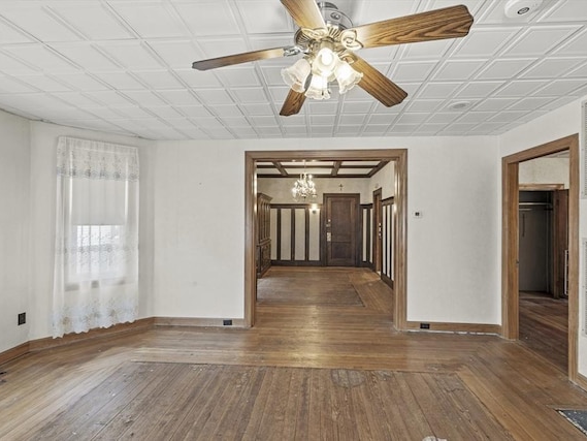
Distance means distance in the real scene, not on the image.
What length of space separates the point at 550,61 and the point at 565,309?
14.8 ft

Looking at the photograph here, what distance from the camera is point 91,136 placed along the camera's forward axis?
3.85 m

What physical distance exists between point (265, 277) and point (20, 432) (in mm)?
5421

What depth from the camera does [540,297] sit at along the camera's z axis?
5.38 meters

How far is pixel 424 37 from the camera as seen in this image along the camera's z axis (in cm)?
130

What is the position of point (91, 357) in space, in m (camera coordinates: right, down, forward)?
(-2.16, 1.47, 3.29)

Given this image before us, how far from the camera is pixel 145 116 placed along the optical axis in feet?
10.8

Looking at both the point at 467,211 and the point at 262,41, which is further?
the point at 467,211

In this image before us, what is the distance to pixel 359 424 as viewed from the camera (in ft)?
7.03

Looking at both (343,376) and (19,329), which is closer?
(343,376)

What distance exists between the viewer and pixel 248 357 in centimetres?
321

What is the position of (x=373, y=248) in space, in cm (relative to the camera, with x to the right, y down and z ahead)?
(223, 76, 816)

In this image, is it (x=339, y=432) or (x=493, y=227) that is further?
(x=493, y=227)

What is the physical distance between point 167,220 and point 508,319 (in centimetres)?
467

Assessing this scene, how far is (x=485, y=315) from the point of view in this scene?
382 centimetres

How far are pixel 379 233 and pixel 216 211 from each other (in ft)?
15.7

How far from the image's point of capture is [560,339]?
11.7 ft

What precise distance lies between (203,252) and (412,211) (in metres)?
2.91

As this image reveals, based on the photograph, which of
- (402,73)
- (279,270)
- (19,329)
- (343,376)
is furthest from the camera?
(279,270)

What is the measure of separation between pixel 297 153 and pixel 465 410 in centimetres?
326

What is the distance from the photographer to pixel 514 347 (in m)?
3.40

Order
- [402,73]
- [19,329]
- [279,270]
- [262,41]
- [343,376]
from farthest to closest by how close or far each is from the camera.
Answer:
[279,270]
[19,329]
[343,376]
[402,73]
[262,41]

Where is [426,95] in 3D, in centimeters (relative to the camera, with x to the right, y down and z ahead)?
(120, -112, 264)
